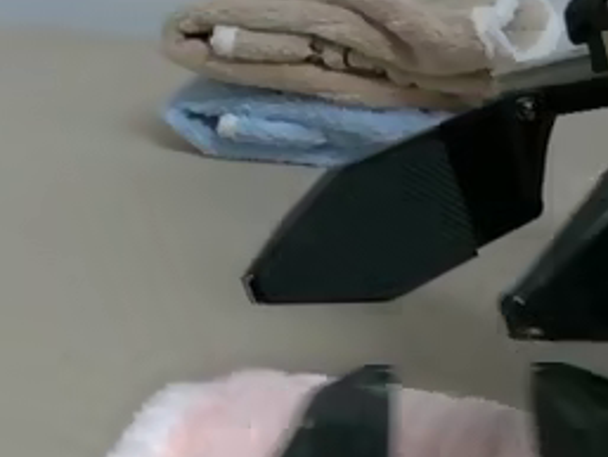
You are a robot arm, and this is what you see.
**I need to know: is pixel (50, 382) nearer the camera than pixel (273, 152) is?
A. Yes
B. No**
A. Yes

**I need to know: is pixel (365, 100) nearer the camera than pixel (128, 114) is?
A. Yes
B. No**
A. Yes

**I need to know: is pixel (427, 181) nearer the camera than pixel (453, 62) is?
A. No
B. Yes**
B. Yes

**What's the camera depth reading for pixel (256, 181)?
A. 0.11 metres
B. 0.40 metres
C. 0.21 metres**
B. 0.40 metres

**Pixel (365, 100) and pixel (453, 62): distance?
A. 0.01 metres
B. 0.02 metres
C. 0.04 metres**
C. 0.04 metres

